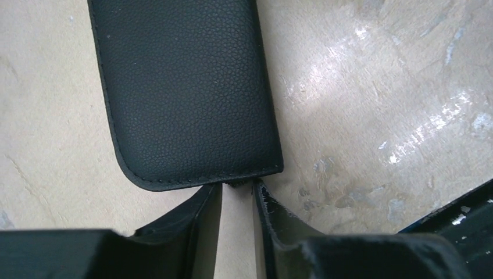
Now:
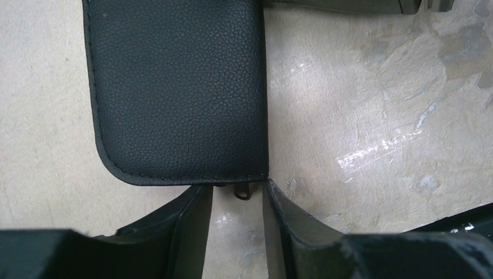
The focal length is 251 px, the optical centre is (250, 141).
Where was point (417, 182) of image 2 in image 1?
[468, 126]
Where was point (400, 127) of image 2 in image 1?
[425, 68]
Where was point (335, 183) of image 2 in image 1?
[368, 153]
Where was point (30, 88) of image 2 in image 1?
[71, 140]
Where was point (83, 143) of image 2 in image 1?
[119, 176]
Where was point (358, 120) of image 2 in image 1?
[373, 76]
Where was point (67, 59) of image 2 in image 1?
[91, 106]
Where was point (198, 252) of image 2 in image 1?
on the gripper
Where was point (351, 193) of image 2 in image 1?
[390, 159]
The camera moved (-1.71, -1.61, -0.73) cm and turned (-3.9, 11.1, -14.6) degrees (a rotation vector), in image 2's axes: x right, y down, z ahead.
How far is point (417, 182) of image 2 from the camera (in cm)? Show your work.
Match in image 1: (468, 126)
Lens distortion: small
Corrected for the turn = (468, 126) rotated by (3.9, -11.1, 14.6) degrees = (394, 155)
Disparity in y = 155 - 182 = -27 px
Pixels from centre = 155 - 141 = 14 px
Depth = (focal length * move down - pixels from centre * move ahead) / disparity = (251 * (-1.61) - 14 * (-0.73)) / (-27) = (-404.11 - (-10.22)) / (-27) = -393.89 / (-27) = 14.6 cm
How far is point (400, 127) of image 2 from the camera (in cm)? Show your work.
Match in image 1: (425, 68)
Lens distortion: small
Corrected for the turn = (425, 68) rotated by (3.9, -11.1, 14.6) degrees = (376, 95)
Disparity in y = 95 - 127 = -32 px
Pixels from centre = 95 - 141 = -46 px
Depth = (focal length * move down - pixels from centre * move ahead) / disparity = (251 * (-1.61) - (-46) * (-0.73)) / (-32) = (-404.11 - 33.58) / (-32) = -437.69 / (-32) = 13.7 cm
